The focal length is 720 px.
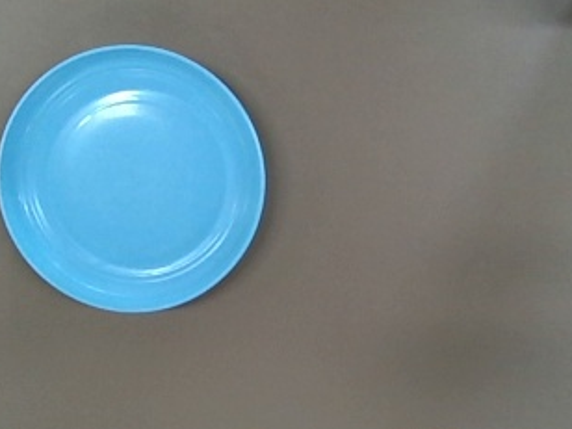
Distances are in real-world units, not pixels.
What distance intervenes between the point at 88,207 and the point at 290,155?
161mm

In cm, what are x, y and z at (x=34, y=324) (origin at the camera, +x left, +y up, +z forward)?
(20.0, -8.7, 56.7)

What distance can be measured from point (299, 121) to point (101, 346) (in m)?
0.237

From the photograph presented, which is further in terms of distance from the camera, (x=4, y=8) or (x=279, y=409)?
(x=279, y=409)

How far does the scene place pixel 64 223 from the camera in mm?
550

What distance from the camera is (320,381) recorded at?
577 mm

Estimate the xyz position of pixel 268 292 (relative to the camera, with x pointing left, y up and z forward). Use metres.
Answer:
(0.014, -0.061, 0.566)

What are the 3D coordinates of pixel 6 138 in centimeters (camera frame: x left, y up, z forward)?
(20.6, 5.6, 52.0)

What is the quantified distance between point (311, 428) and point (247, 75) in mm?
284

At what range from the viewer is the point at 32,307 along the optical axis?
56.5 cm

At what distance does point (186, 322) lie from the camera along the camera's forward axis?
569 millimetres

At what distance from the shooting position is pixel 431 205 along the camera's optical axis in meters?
0.557

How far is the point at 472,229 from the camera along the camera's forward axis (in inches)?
22.08

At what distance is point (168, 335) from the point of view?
22.44 inches

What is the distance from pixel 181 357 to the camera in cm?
57.3

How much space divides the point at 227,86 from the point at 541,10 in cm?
24.2

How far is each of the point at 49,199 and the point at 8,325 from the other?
110 mm

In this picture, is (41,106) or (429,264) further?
(429,264)

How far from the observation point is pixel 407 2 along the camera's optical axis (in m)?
0.535

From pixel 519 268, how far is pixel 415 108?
0.149 meters
